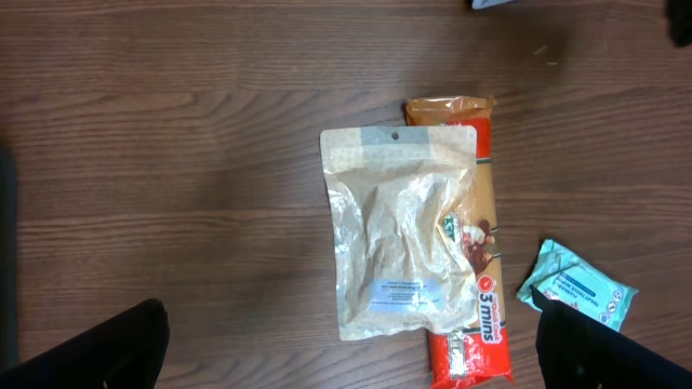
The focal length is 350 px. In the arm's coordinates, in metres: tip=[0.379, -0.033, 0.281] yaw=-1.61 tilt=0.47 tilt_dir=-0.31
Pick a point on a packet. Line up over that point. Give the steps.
Packet: pixel (568, 280)
Where the gripper would land: (311, 224)
Error right in the picture: about 0.291 m
Error up in the picture: about -0.064 m
Picture right, in the arm's axes = (cos(yaw), sin(yaw)) = (cos(-1.61), sin(-1.61)) = (-0.039, -0.999)
Picture up, in the arm's axes = (-sin(yaw), cos(yaw)) = (0.999, -0.039)
Move = error right * picture right + error up * picture up = 0.291 * (-0.039, -0.999) + (-0.064) * (0.999, -0.039) = (-0.075, -0.288) m
Target = tip + move = (0.379, -0.033) + (-0.075, -0.288) = (0.304, -0.321) m
Length of the move = sqrt((-0.075)^2 + (-0.288)^2) = 0.298 m
Lined up to begin with (within 0.02 m)? 0.298 >= 0.02, so no
